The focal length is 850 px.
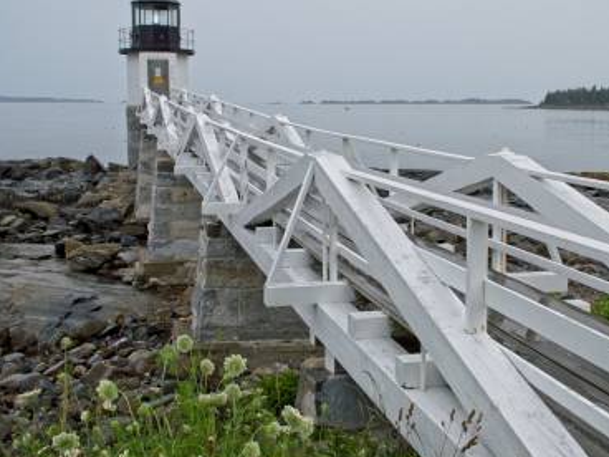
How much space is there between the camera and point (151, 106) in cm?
2528

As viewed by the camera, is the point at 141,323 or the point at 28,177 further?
the point at 28,177

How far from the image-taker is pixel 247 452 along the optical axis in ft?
7.22

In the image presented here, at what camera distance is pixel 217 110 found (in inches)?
740

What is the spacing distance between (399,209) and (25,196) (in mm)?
24720

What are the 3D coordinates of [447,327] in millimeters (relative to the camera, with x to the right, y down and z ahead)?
(629, 432, 3714)

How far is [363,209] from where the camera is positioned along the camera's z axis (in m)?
4.67

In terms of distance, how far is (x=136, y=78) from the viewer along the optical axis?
3682 cm

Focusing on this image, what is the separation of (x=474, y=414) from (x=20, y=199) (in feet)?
82.6

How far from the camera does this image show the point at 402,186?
4286mm

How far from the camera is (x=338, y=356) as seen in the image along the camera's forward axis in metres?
5.14

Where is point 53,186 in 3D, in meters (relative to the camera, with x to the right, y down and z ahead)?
(-10.16, -1.72, 34.66)

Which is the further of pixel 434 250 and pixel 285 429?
pixel 434 250

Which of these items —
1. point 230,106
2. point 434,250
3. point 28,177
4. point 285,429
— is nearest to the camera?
point 285,429

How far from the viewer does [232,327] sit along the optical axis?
9.34 metres

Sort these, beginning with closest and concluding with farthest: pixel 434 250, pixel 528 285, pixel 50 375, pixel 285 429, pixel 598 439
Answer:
pixel 285 429
pixel 598 439
pixel 528 285
pixel 434 250
pixel 50 375

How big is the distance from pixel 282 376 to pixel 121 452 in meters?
3.72

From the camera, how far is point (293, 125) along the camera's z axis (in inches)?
496

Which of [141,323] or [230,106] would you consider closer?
[141,323]

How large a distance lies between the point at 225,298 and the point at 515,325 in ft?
16.0

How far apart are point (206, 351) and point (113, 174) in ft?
92.1

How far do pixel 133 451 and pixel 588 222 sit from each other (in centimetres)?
311

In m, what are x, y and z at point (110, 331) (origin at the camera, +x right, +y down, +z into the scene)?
(-2.73, 1.45, 12.06)
